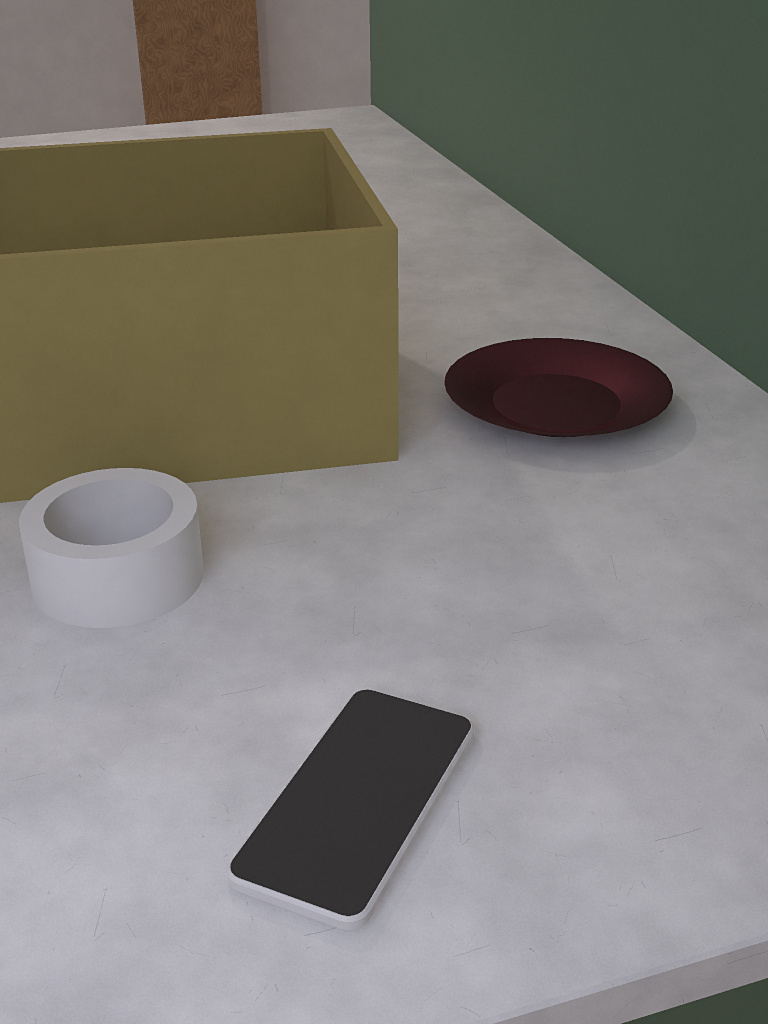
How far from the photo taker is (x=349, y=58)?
294.8cm

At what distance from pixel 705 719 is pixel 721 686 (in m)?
0.030

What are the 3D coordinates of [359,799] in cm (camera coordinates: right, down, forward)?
(-1.2, 13.6, 59.1)

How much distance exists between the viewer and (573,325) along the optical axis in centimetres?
109.7

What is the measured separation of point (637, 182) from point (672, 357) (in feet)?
0.601

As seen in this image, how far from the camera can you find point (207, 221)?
1.031 meters

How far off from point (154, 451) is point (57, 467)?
65 mm

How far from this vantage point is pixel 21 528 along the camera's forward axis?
726 millimetres

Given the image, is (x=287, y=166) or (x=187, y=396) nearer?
(x=187, y=396)

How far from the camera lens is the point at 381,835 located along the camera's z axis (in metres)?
0.571

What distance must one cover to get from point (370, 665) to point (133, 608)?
0.470 ft

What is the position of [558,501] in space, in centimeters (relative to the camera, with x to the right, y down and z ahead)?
(11.8, -0.7, 84.0)

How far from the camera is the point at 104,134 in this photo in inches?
65.47

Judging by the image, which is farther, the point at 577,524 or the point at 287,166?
the point at 287,166

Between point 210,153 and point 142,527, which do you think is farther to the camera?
point 210,153

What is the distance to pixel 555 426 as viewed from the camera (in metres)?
0.925

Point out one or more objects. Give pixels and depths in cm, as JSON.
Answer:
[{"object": "phone", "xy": [352, 809], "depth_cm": 58.6}, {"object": "plate", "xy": [558, 387], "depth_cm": 98.1}]

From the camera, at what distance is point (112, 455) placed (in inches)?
33.21
